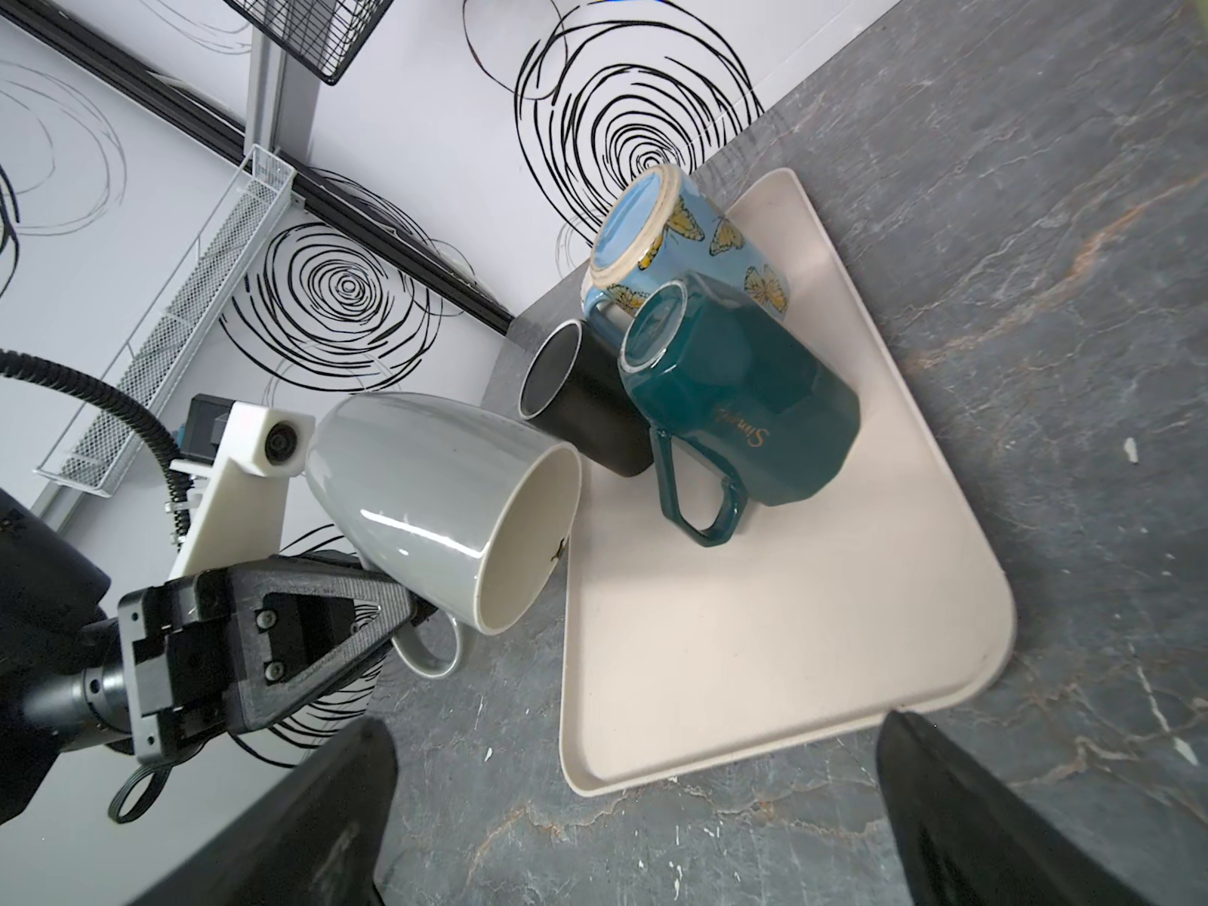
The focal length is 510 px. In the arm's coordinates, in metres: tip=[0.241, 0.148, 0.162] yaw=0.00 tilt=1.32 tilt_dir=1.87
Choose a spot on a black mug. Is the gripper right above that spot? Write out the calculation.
Black mug: at (583, 409)
Going straight down, the gripper lands at: (971, 816)
Error right in the picture: about -0.131 m
Error up in the picture: about 0.231 m
Picture right, in the arm's axes = (cos(yaw), sin(yaw)) = (cos(0.00), sin(0.00)) = (1.000, 0.000)
Picture up, in the arm's axes = (-sin(yaw), cos(yaw)) = (0.000, 1.000)
Move = error right * picture right + error up * picture up = -0.131 * (1.000, 0.000) + 0.231 * (0.000, 1.000) = (-0.131, 0.231) m
Target = tip + move = (0.241, 0.148) + (-0.131, 0.231) = (0.110, 0.379) m
Length of the move = sqrt((-0.131)^2 + 0.231^2) = 0.266 m
Lined up (within 0.02 m)? 0.266 >= 0.02, so no
